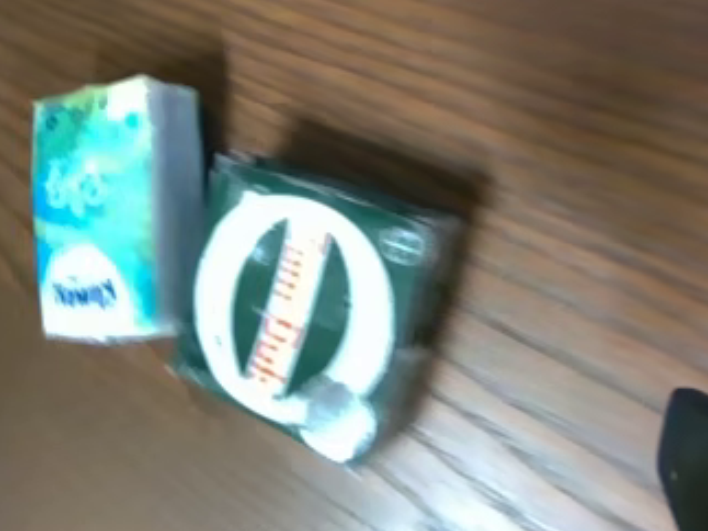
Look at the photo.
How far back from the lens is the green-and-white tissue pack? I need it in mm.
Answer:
203
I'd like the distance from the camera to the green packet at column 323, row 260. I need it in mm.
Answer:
173
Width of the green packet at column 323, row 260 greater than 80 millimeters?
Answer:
no
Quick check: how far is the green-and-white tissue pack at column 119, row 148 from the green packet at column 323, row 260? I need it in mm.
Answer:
71
